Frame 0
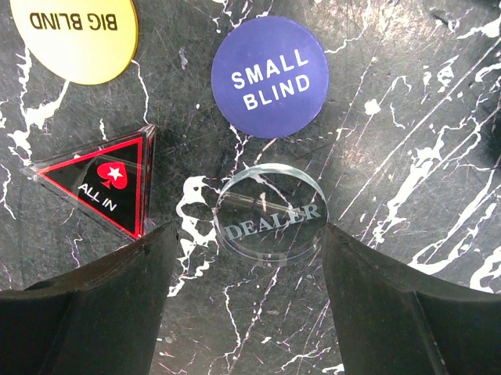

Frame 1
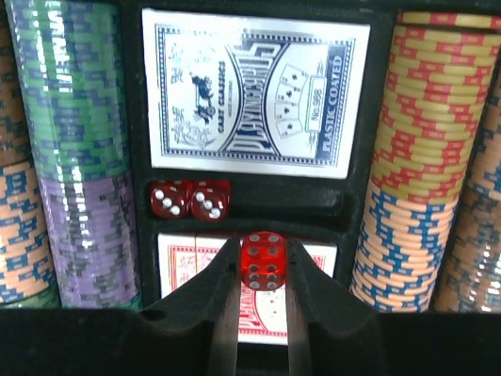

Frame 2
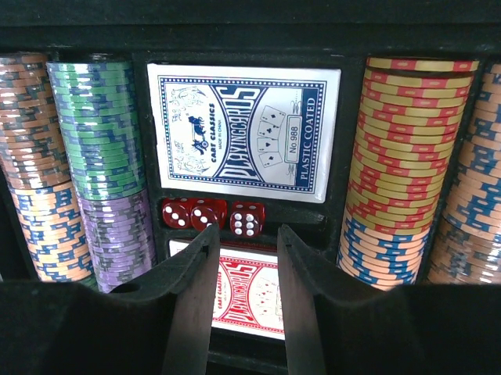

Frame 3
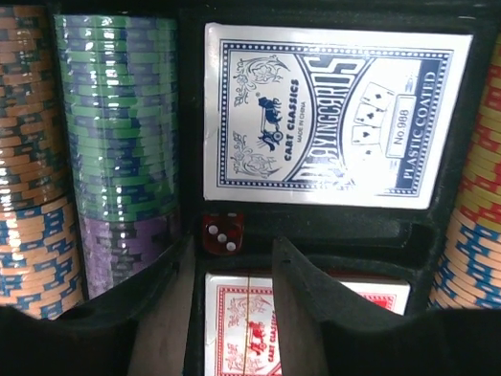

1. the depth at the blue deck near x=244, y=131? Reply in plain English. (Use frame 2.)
It's about 15.0 cm away.
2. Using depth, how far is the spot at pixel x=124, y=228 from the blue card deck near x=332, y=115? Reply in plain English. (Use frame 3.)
Approximately 8.5 cm.
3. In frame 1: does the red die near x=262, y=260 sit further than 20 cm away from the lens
No
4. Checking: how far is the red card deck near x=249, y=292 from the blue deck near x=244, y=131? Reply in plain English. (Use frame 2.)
Just about 10.2 cm.
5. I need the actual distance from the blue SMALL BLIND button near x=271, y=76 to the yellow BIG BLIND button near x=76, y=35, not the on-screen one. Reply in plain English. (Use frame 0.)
~7.9 cm
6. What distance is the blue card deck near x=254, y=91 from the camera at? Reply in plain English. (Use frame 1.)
Its depth is about 15.6 cm.
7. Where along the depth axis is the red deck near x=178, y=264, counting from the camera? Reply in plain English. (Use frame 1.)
It's about 19.1 cm away.
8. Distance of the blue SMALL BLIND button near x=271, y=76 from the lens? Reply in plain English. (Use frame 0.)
That's 12.4 cm.
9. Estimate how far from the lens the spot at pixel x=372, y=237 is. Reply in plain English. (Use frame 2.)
Close to 13.9 cm.
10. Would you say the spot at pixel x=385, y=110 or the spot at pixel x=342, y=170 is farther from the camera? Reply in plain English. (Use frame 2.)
The spot at pixel x=342, y=170 is further away.
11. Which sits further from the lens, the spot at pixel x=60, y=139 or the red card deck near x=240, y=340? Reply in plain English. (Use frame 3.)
It would be the red card deck near x=240, y=340.
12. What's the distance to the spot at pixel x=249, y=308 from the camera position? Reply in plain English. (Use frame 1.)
19.9 cm or so.
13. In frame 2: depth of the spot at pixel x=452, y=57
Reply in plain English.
11.0 cm from the camera.
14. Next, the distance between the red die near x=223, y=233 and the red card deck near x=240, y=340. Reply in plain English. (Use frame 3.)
approx 5.6 cm
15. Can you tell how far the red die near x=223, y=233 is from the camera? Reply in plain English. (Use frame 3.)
Its depth is about 15.8 cm.
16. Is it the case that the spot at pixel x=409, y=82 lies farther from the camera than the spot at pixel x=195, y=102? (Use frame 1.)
No
